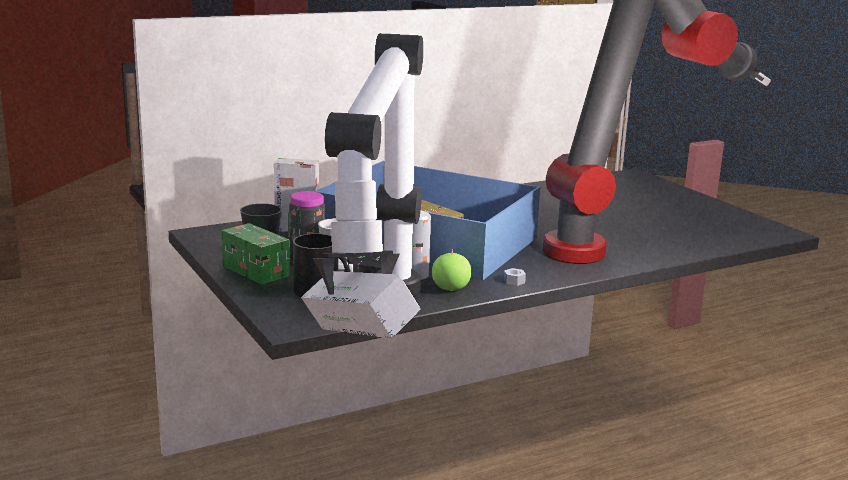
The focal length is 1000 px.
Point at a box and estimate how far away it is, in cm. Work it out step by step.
Pixel: (362, 304)
Endpoints: (358, 333), (362, 273)
Size in pixels = sqrt((362 - 358)^2 + (333 - 273)^2) = 60 px
Physical size ≈ 9.3 cm
Depth = focal length * physical size / size in pixels = 1000 * 9.3 / 60 = 155.0 cm
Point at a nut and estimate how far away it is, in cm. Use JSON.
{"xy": [514, 276], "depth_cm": 197.6}
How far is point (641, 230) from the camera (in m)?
2.326
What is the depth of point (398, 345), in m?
2.815
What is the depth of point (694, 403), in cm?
291.5
